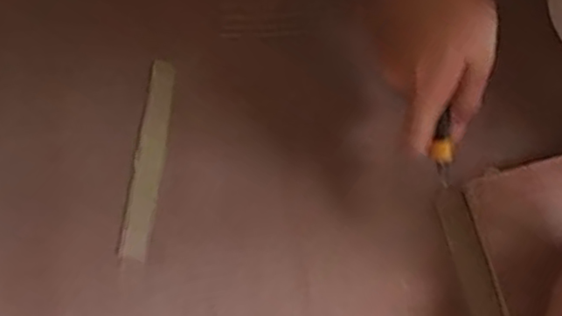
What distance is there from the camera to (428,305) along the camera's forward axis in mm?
458

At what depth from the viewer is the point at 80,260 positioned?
513 millimetres

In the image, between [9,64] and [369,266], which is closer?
[369,266]

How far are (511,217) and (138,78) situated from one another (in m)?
0.31

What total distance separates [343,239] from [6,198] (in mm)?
248

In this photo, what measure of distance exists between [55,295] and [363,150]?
24.4 cm

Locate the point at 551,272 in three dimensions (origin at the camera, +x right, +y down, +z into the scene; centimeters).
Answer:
(18.9, 8.1, 43.7)

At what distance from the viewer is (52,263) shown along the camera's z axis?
51.3 centimetres

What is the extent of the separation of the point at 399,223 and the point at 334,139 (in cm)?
8.0

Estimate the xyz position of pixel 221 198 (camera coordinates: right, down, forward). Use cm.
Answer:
(-4.1, 3.0, 50.2)

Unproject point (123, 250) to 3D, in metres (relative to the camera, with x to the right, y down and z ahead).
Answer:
(-0.111, 0.069, 0.511)

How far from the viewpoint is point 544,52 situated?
52.5 cm

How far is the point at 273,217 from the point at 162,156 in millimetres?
100

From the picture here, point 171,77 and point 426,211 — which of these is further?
point 171,77

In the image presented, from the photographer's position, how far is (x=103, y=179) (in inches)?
20.56

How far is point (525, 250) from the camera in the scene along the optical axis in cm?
44.7

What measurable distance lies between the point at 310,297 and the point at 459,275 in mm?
108

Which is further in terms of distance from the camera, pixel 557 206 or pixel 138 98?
pixel 138 98

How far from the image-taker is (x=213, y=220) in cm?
49.9

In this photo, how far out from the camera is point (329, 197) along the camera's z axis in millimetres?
490

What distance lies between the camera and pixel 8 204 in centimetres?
52.5

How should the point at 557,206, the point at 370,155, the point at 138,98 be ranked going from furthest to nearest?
the point at 138,98 > the point at 370,155 > the point at 557,206

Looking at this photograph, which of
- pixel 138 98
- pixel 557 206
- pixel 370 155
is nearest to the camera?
pixel 557 206
